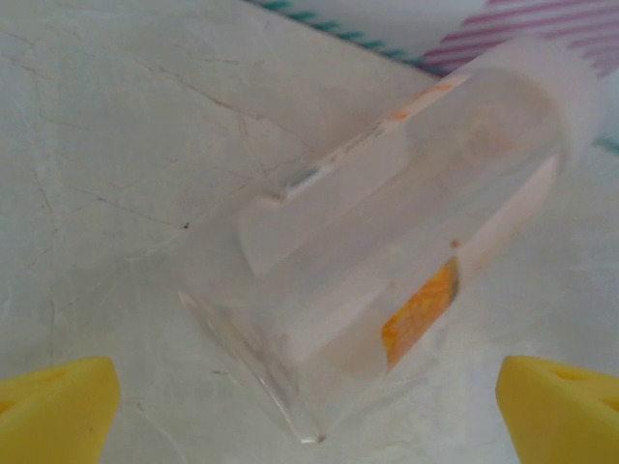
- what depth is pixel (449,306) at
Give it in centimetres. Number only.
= 16.1
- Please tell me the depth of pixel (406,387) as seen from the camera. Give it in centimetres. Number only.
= 14.7
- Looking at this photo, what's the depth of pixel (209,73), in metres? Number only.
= 0.132
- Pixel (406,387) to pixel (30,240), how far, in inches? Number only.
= 5.4
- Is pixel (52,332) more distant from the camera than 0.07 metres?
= yes
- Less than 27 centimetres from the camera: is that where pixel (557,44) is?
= yes
